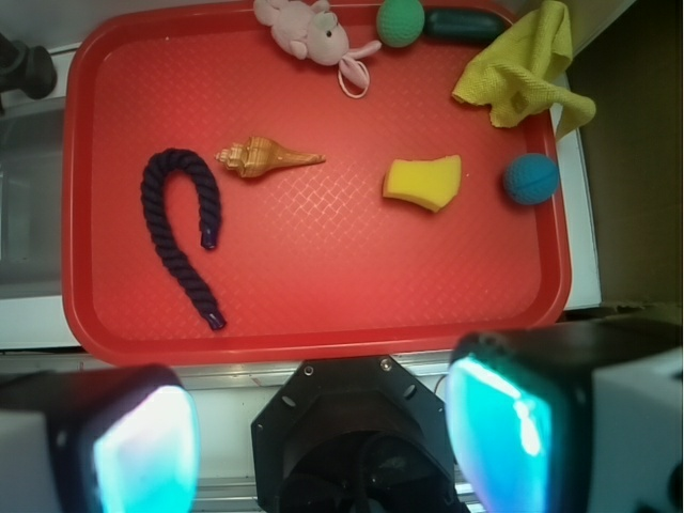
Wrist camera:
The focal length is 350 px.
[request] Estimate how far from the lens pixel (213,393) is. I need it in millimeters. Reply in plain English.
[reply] The camera is separated from pixel (213,393) by 266 mm.
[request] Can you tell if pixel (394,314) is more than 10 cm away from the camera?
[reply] Yes
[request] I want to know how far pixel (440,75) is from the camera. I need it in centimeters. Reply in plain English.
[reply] Pixel (440,75) has a depth from the camera of 28.7 cm.
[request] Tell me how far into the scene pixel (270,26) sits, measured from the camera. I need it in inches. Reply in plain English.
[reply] The depth of pixel (270,26) is 10.9 in.
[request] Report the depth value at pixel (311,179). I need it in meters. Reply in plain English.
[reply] In camera coordinates, pixel (311,179) has a depth of 0.279 m.
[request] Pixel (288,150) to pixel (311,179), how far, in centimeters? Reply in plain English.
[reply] Measured point to point, pixel (288,150) and pixel (311,179) are 2.9 cm apart.
